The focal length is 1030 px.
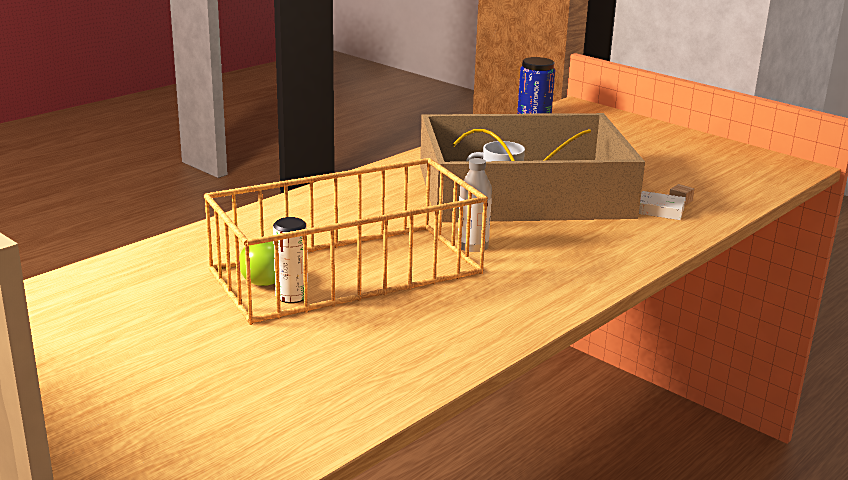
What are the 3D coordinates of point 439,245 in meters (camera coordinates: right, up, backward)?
(0.028, -0.010, -1.896)

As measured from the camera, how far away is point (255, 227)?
1946 millimetres

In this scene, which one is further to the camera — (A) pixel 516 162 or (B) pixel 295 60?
(B) pixel 295 60

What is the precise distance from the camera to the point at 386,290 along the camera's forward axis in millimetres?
1710

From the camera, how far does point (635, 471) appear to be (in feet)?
8.229

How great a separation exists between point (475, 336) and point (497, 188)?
453 millimetres

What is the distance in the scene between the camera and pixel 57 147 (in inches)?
174.67

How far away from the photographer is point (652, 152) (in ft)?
7.832

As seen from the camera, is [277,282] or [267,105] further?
[267,105]

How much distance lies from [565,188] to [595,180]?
0.196 ft

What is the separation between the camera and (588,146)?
226.9 centimetres

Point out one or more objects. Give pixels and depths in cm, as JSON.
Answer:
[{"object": "bottle", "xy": [476, 210], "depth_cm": 184.0}, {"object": "jar", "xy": [536, 86], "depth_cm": 252.4}]

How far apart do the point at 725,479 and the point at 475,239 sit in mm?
1062

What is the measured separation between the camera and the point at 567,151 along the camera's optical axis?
2269 millimetres

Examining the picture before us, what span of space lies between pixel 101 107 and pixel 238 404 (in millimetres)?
3863

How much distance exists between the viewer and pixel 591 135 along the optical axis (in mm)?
2259

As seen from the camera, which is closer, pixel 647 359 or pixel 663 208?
pixel 663 208

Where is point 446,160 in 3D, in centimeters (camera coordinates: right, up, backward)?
(4.9, 17.3, -224.7)
